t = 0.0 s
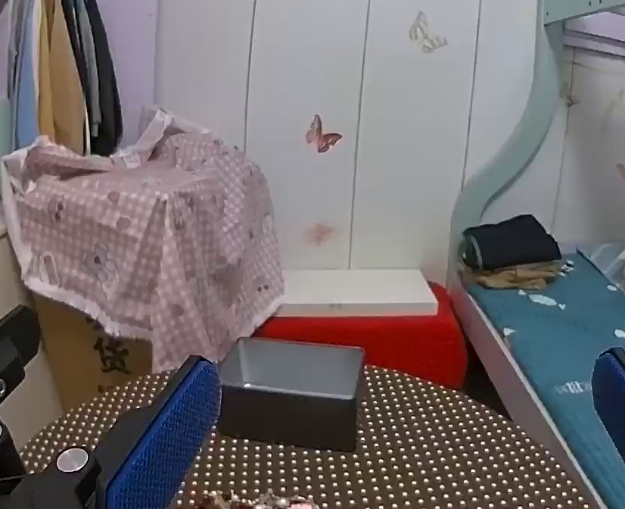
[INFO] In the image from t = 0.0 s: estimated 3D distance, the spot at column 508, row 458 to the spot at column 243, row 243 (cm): 105
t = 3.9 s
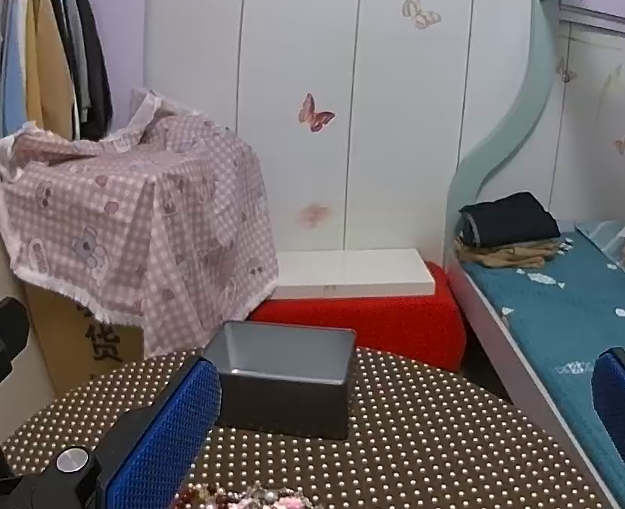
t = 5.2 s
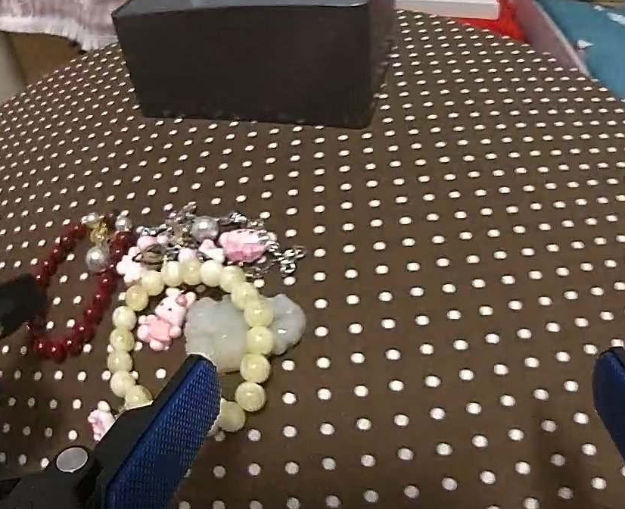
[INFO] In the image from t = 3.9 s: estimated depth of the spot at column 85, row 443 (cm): 40
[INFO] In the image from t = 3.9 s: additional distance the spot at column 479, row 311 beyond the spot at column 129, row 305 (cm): 40
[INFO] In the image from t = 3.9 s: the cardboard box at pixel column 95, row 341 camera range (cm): 107
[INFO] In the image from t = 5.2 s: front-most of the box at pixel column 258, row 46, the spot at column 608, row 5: box at pixel column 258, row 46
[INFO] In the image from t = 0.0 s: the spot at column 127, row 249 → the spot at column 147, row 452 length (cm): 94
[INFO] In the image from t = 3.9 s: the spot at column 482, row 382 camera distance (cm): 156
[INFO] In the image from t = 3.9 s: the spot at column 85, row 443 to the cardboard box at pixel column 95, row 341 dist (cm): 74
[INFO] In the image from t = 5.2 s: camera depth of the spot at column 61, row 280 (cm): 19
